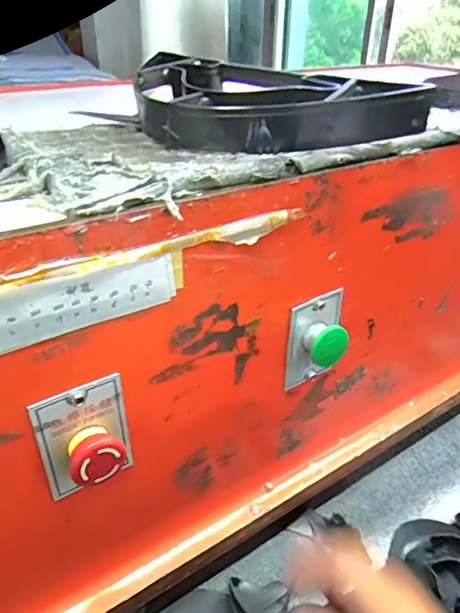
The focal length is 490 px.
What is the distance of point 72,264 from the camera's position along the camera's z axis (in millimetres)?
276

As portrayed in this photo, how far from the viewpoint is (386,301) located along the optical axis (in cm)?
48.8

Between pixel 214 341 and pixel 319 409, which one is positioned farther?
pixel 319 409

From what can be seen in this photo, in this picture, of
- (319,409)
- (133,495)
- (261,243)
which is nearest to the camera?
(261,243)

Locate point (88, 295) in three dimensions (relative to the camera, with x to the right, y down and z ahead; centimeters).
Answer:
(-8.4, -0.7, 29.0)

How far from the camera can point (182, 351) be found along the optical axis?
0.359 meters

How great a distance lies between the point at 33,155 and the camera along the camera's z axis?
0.348 meters

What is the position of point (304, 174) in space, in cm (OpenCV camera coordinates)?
(5.4, -9.6, 35.3)

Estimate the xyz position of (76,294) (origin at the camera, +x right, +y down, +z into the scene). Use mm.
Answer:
(-90, -7, 285)

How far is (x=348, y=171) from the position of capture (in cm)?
37.4

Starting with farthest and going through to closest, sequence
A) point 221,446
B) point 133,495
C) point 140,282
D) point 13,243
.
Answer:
point 221,446
point 133,495
point 140,282
point 13,243

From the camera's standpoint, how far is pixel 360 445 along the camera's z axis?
0.553m

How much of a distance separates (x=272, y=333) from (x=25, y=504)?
0.729 feet

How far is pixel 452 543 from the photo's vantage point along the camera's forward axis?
1.702 ft

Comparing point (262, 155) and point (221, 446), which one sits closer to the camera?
point (262, 155)

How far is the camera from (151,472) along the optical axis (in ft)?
1.284

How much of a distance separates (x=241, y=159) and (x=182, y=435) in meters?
0.220

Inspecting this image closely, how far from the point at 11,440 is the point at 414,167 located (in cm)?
37.3

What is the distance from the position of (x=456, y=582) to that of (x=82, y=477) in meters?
0.389

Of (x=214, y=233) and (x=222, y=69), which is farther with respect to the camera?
(x=222, y=69)

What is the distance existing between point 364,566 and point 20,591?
25.8 centimetres

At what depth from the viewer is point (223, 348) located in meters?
0.382

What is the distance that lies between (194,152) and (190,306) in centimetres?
11.1
